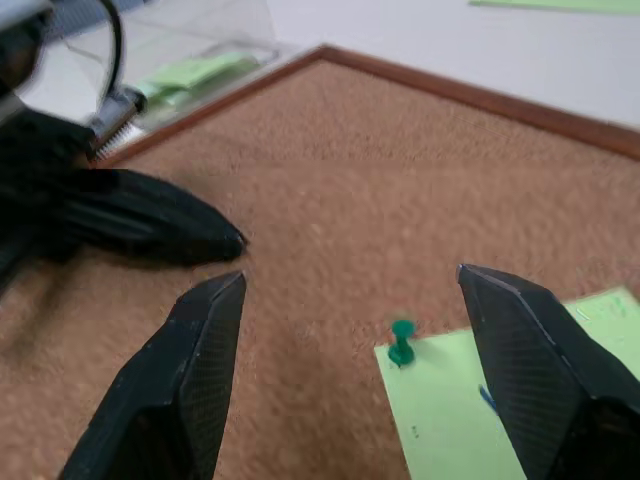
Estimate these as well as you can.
The surface at (546,193) lies at a distance from the surface at (108,342) of about 0.175 m.
As far as I can tell, the surface at (98,371) is 0.136 m from the camera.
Between the surface at (108,342) and the surface at (282,463), the one that lies farther from the camera is the surface at (108,342).
Of the two, the surface at (431,419) and the surface at (142,280), the farther is the surface at (142,280).
In this image, the depth of the surface at (546,193) is roughly 0.154 m.
